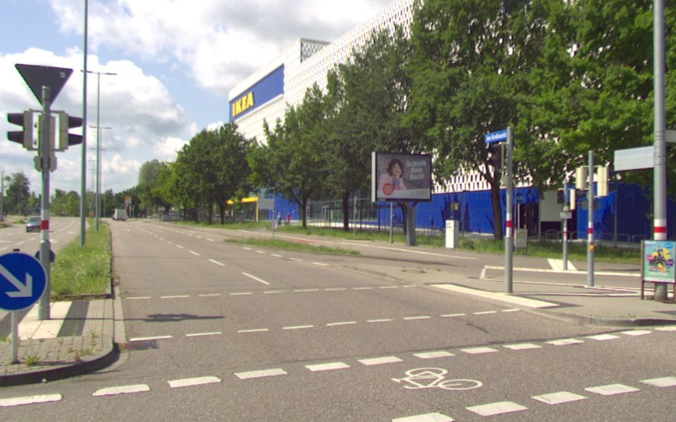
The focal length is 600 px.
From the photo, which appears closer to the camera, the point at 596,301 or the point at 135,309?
the point at 135,309

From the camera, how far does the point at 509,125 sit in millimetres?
32828

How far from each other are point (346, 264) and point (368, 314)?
1629cm

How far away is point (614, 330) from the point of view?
9.31 m

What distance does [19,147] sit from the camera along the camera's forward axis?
904cm

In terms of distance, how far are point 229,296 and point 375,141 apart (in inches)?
1281

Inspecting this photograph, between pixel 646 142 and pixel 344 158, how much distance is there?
85.8ft

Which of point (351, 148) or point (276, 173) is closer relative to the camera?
point (351, 148)

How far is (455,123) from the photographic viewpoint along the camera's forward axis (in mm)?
34023

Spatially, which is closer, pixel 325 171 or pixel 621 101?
pixel 621 101

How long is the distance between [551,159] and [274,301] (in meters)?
20.8

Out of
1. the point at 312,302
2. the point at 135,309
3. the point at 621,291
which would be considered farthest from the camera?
the point at 621,291

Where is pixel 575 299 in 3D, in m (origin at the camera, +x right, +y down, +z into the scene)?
(5.86, 2.13, 14.69)

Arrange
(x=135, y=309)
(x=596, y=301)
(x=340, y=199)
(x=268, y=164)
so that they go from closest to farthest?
(x=135, y=309) → (x=596, y=301) → (x=340, y=199) → (x=268, y=164)

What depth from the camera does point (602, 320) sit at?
1064 centimetres

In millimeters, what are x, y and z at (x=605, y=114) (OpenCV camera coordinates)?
(11485, -4025, 25487)

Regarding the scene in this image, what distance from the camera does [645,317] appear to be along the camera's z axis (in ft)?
37.2

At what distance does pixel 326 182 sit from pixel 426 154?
56.2ft

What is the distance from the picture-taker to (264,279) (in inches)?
754

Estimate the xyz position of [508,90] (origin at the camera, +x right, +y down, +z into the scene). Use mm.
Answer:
(9719, -6655, 33833)

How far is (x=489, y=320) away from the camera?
10.9m

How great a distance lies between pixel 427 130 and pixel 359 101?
11235 millimetres

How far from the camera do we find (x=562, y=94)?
29576 millimetres
